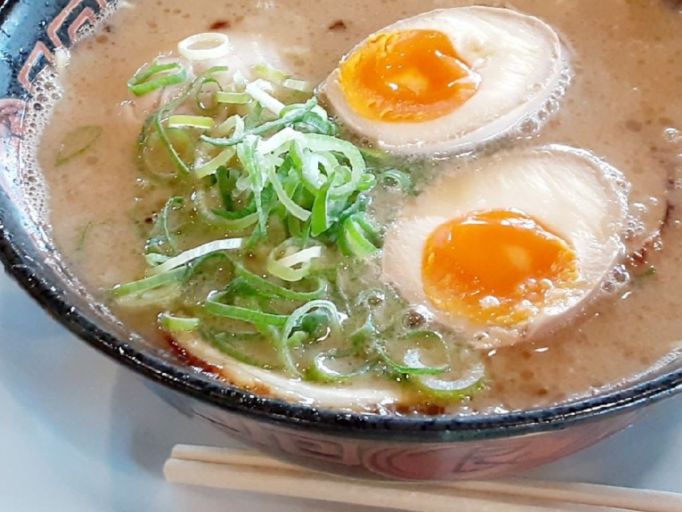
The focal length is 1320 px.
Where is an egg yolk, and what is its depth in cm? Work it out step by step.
Location: (495, 266)
Endpoints: (421, 270), (575, 262)
Size in the image = √((575 - 421)² + (270 - 262)²) = 154 px
Actual size ≈ 3.4 cm
Depth = focal length × actual size / size in the image = 1320 × 3.4 / 154 = 29.1 cm
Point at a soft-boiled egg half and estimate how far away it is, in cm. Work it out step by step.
Location: (510, 241)
Endpoints: (397, 286), (626, 195)
Size in the image = √((626 - 397)² + (286 - 195)²) = 246 px
Actual size ≈ 5.5 cm
Depth = focal length × actual size / size in the image = 1320 × 5.5 / 246 = 29.5 cm
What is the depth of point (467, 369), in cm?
27.5
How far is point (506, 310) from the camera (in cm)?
28.3
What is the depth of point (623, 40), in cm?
35.5
